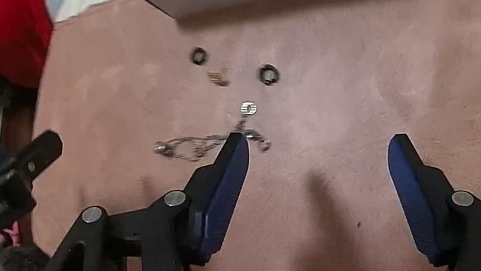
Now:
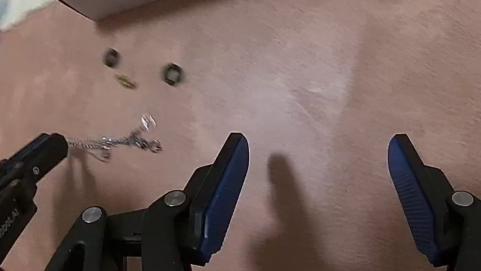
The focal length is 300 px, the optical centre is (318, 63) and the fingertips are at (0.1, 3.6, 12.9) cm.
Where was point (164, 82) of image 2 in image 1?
[259, 81]
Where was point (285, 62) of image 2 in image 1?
[378, 68]
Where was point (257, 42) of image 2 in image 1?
[351, 48]
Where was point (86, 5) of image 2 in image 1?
[172, 4]
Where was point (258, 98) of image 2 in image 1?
[353, 100]
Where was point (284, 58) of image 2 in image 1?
[376, 64]
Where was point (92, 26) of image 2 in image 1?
[173, 24]
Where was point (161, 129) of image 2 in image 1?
[259, 125]
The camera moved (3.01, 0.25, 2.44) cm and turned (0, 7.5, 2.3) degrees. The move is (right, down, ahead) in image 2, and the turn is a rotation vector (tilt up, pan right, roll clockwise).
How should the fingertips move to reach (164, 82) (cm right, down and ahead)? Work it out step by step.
Same point in image 1: (259, 81)
Lens distortion: too large to triangulate
Depth by eye ≈ 16.6 cm
Right of the camera ≈ -9.4 cm
Down from the camera ≈ 1.2 cm
From the fingertips = (right, down, depth) − fingertips = (-9.4, 1.2, 16.6) − (0.1, 3.6, 12.9) = (-9.5, -2.4, 3.7) cm
Between the fingers? no
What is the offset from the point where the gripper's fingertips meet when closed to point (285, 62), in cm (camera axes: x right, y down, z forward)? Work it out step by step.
Same point in image 1: (378, 68)
Lens distortion: small
Corrected for the turn = (378, 68) rotated by (0, -7.5, -2.3) degrees = (338, 66)
Shift in x = 338 − 285 = 53 px
Pixels from centre = 338 − 318 = 20 px
Depth = (focal length × move right − pixels from centre × move ahead) ÷ shift = (300 × 3.01 − 20 × 2.44) ÷ 53 = (903 − 48.8) ÷ 53 = 854.2 ÷ 53 = 16.1 cm
Right of the camera = (x − centre x) × depth ÷ focal length = (285 − 318) × 16.1 ÷ 300 = -1.8 cm
Down from the camera = (y − centre y) × depth ÷ focal length = (62 − 63) × 16.1 ÷ 300 = -0.1 cm
From the fingertips = (right, down, depth) − fingertips = (-1.8, -0.1, 16.1) − (0.1, 3.6, 12.9) = (-1.9, -3.7, 3.2) cm
Between the fingers? no
